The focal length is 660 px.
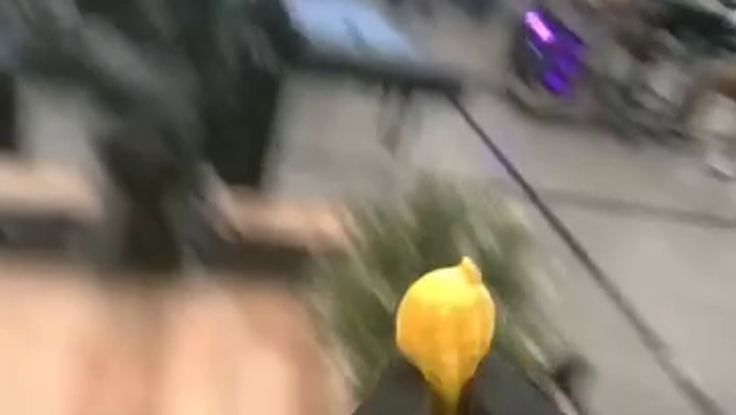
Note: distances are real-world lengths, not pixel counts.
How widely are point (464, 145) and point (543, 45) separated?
1.50 m

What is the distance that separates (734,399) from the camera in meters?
2.39

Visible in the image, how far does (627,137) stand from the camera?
16.694ft

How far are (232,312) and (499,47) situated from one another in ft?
16.32

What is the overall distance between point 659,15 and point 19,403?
5307mm

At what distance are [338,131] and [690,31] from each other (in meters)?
3.08

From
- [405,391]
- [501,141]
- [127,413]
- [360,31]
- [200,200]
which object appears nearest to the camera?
[405,391]

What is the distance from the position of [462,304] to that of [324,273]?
0.37 metres

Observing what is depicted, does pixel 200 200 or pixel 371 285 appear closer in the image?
pixel 371 285

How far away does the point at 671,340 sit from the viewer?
265.0 centimetres

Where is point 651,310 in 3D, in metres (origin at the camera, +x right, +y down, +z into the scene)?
(1.247, 0.452, 2.840)

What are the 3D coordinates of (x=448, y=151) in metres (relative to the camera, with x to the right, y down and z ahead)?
(0.462, -0.314, 3.828)

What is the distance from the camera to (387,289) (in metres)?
0.43

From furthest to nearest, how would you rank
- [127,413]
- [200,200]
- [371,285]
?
1. [200,200]
2. [127,413]
3. [371,285]

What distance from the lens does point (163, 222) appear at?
2.145 ft

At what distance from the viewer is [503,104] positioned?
5066mm

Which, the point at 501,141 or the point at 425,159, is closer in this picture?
the point at 425,159

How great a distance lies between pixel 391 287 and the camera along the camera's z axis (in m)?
0.43

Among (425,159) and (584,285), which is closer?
(584,285)

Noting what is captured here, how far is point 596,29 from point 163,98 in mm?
5010

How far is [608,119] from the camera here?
206.67 inches

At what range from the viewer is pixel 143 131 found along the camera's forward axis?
0.61m

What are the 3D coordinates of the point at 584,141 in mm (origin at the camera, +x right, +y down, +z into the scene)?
(1543, -463, 4725)
